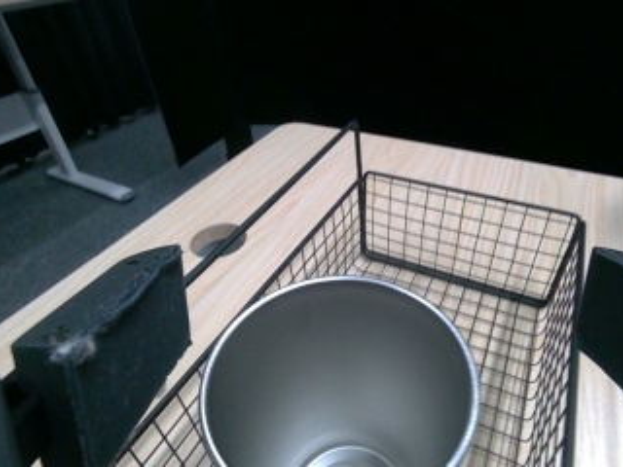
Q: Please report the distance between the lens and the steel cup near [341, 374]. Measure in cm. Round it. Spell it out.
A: nineteen centimetres
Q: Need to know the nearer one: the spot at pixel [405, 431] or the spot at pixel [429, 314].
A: the spot at pixel [429, 314]
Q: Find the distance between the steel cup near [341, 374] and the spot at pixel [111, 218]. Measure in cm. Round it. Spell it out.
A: one hundred sixty-eight centimetres
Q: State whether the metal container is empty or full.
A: It looks empty.
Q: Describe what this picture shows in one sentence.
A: A shiny metal cup sits between two dark gripper fingers at a black wire basket on a light wooden table, with a dark carpeted floor and a black backdrop behind.
